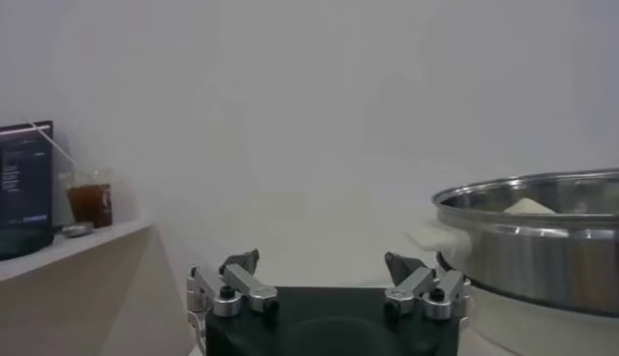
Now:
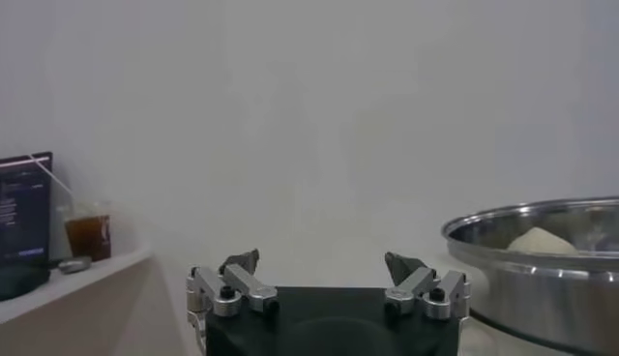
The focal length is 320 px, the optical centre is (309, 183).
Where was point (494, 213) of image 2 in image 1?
[485, 185]
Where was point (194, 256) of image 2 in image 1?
[194, 229]
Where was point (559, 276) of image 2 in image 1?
[541, 235]
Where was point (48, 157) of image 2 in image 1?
[49, 125]
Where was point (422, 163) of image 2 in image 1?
[420, 139]
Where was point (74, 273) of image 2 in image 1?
[77, 237]
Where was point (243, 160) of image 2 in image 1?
[242, 131]
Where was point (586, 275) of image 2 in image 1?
[566, 233]
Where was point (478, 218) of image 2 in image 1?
[469, 189]
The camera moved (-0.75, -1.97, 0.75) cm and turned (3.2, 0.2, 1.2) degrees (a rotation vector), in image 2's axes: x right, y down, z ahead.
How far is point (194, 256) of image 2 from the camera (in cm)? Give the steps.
In image 1: (194, 229)
Lens distortion: small
Without the rotation = (194, 229) rotated by (-3.2, -0.2, -1.2) degrees = (193, 250)
Shift in y = 250 - 256 = -6 px, too small to triangulate
Depth: about 69.5 cm
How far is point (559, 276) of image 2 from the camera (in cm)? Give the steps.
In image 1: (541, 235)
Lens distortion: small
Without the rotation = (541, 235) rotated by (-3.2, -0.2, -1.2) degrees = (543, 248)
Shift in y = 248 - 276 = -28 px
Pixels from centre = 248 - 183 = 65 px
Depth = (focal length * move down - pixels from centre * move ahead) / shift = (320 * (-1.97) - 65 * 0.75) / (-28) = (-630.4 - 48.75) / (-28) = -679.15 / (-28) = 24.3 cm
